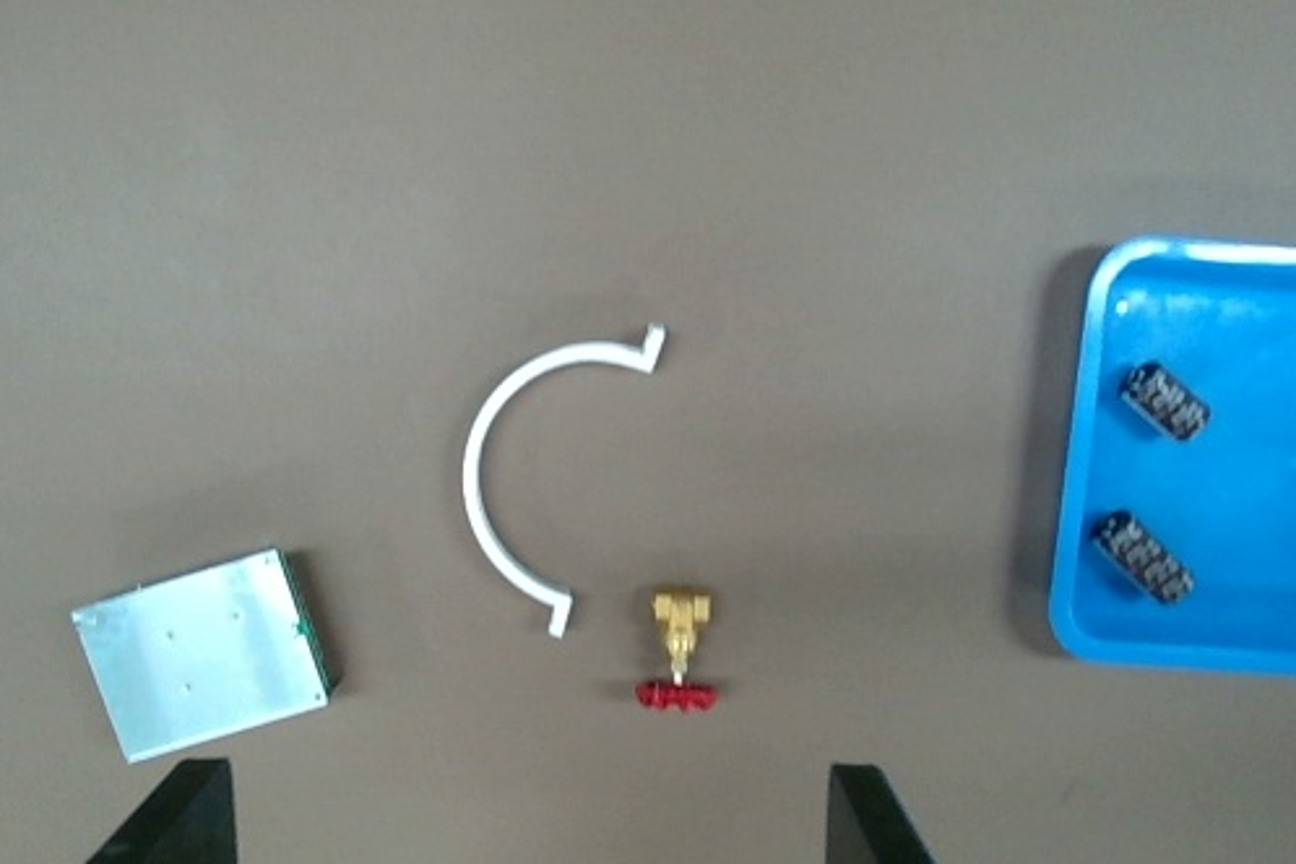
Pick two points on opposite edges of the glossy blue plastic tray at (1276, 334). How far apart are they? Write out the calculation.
Actual span ≈ 25.9 cm
Edge pixels: (1232, 667), (1258, 246)
Apparent span = √((1258 − 1232)² + (667 − 246)²) = 422 px
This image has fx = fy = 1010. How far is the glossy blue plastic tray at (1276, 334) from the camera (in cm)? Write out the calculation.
Distance from the camera = focal length × actual span / apparent span = 1010 × 25.9 / 422 = 62.0 cm
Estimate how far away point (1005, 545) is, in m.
0.65
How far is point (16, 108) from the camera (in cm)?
60.2
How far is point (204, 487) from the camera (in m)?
0.63
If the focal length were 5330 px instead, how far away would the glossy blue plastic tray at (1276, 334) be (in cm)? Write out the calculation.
Distance from the camera = focal length × actual span / apparent span = 5330 × 25.9 / 422 = 327.1 cm
